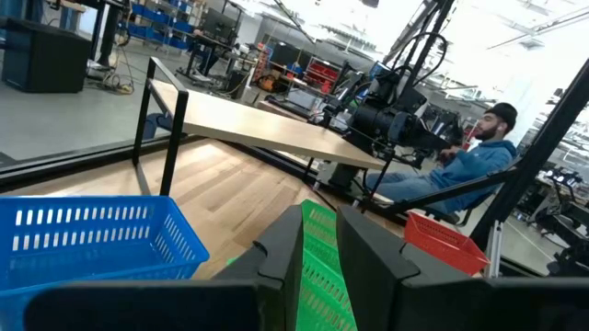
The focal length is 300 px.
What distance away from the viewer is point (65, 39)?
272.5cm

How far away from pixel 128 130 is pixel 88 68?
144.9 cm

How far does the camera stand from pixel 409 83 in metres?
0.650

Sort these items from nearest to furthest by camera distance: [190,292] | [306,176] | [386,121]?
[190,292]
[386,121]
[306,176]

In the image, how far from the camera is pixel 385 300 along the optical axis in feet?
0.212

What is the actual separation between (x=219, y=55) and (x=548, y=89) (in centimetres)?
398.0

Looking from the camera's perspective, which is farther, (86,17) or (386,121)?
(86,17)

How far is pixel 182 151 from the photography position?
2.082ft

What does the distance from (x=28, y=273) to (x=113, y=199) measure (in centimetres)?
8.8

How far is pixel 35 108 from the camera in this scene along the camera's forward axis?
248.4 centimetres

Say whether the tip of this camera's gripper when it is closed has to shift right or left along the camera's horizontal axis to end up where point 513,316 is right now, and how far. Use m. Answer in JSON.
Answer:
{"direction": "right", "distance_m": 0.016}

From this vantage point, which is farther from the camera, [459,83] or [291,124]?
[459,83]

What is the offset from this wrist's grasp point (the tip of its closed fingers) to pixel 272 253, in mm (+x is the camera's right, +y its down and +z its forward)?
(-15, 0, -41)

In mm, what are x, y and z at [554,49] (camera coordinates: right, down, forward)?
(2840, -1310, 3243)

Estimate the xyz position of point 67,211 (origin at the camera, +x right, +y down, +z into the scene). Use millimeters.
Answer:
(-218, 41, 280)

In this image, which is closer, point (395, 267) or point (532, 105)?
point (395, 267)

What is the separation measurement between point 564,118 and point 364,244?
792 millimetres

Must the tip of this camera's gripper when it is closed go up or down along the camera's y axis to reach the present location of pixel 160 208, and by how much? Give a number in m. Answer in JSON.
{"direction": "down", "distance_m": 0.027}

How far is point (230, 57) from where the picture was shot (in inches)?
153.92

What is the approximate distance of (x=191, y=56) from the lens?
13.171ft

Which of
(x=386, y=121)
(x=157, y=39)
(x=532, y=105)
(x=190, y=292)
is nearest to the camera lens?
(x=190, y=292)

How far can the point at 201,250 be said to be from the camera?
287mm

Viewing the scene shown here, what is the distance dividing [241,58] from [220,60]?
0.354 m

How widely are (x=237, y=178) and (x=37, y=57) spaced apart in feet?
10.122

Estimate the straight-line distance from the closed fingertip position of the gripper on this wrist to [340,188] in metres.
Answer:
0.650

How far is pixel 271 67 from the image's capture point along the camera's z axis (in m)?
3.920

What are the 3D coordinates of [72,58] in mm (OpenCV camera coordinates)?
(-2182, -1070, 2868)
